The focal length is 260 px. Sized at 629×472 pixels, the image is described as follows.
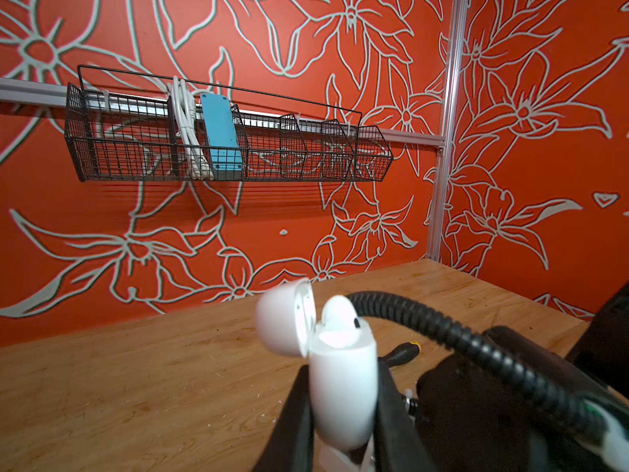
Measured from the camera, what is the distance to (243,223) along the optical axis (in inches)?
26.02

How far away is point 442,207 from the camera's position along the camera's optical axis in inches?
36.63

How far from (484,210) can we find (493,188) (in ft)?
0.224

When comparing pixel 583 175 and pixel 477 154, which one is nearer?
pixel 583 175

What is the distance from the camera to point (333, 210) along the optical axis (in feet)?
2.506

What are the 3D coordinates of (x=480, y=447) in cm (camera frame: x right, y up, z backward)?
(6.4, -7.6, -9.8)

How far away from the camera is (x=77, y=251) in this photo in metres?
0.542

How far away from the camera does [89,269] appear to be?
555 millimetres

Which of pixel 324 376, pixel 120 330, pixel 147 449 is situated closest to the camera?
pixel 324 376

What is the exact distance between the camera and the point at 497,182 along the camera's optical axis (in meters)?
0.749

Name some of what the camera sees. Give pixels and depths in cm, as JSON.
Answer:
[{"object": "seated earbud", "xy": [339, 315], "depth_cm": 8.3}]

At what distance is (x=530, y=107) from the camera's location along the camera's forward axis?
648mm

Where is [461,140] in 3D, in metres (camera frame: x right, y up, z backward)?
(0.501, 0.303, -0.843)

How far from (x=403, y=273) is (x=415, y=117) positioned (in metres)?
0.472

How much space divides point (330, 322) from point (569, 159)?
82.8 centimetres

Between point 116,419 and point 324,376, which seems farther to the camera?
point 116,419

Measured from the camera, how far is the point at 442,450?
0.111 m

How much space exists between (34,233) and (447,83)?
109.8 centimetres
